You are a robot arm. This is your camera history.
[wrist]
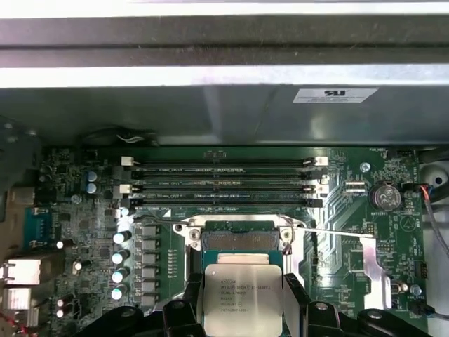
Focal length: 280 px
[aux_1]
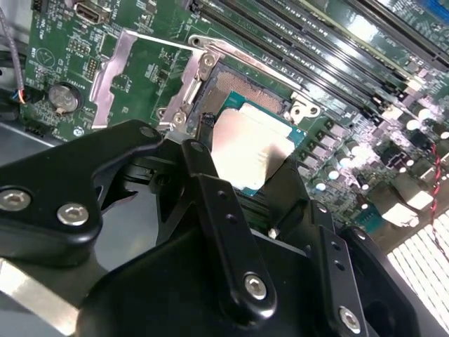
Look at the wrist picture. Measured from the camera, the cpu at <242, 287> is 15.1 centimetres away.
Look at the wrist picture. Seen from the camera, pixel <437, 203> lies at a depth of 23.2 centimetres.
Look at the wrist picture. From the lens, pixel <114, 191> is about 21.4 centimetres away.
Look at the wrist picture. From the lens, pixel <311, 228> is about 21.2 centimetres away.
